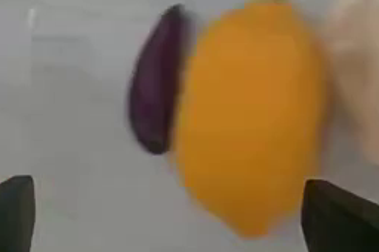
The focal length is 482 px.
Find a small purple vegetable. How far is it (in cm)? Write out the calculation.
Position in the image: (156, 100)
Edge pixels: (143, 149), (169, 7)
Size in pixels = sqrt((169 - 143)^2 + (149 - 7)^2) = 144 px
Physical size ≈ 5.9 cm
Distance = focal length * physical size / size in pixels = 482 * 5.9 / 144 = 19.7 cm
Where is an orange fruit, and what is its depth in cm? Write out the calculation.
Position in the image: (247, 113)
Edge pixels: (177, 102), (323, 128)
Size in pixels = sqrt((323 - 177)^2 + (128 - 102)^2) = 148 px
Physical size ≈ 4.6 cm
Distance = focal length * physical size / size in pixels = 482 * 4.6 / 148 = 15.0 cm
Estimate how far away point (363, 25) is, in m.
0.141
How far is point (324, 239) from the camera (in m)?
0.096
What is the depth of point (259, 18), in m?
0.156
